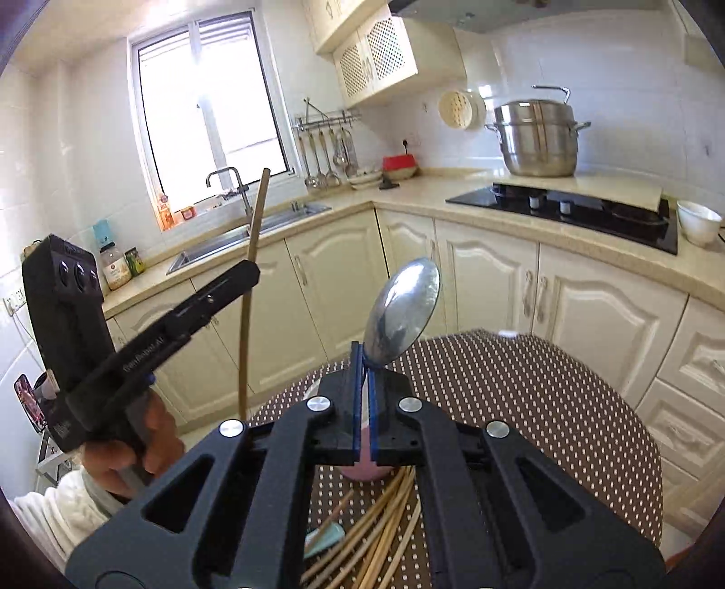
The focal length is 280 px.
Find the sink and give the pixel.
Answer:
[226, 243]

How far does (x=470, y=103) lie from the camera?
3.389ft

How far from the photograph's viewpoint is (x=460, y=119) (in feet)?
3.739

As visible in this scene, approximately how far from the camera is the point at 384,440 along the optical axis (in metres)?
0.070

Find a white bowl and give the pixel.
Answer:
[698, 223]

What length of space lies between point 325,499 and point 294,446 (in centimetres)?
26.4

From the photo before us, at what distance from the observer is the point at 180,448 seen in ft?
0.394

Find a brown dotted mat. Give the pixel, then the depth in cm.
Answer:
(521,408), 27.9 cm

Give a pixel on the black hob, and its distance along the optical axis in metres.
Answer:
(565, 212), 0.551 metres

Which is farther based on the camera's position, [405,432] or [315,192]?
[315,192]

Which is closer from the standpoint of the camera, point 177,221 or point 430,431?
point 430,431

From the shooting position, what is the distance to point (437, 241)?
0.929m

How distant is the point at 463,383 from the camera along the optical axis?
1.134ft

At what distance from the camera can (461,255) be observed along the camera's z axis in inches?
33.62

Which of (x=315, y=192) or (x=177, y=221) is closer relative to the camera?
(x=177, y=221)

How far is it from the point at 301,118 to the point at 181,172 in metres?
0.777

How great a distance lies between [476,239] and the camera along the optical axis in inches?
30.17

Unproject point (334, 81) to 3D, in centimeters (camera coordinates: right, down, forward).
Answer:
(-18.9, -123.0, 140.6)

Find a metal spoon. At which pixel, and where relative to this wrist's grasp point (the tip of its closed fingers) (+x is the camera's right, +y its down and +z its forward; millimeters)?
[403,308], offset (13, -27, -26)

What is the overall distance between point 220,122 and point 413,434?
1.797 metres

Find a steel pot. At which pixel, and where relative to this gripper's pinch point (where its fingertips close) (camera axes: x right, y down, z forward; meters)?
(536, 135), offset (0.487, -0.454, 0.483)

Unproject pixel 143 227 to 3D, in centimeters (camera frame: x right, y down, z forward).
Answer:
(-122.8, -29.8, 117.7)

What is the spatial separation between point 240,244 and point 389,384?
3.454 feet
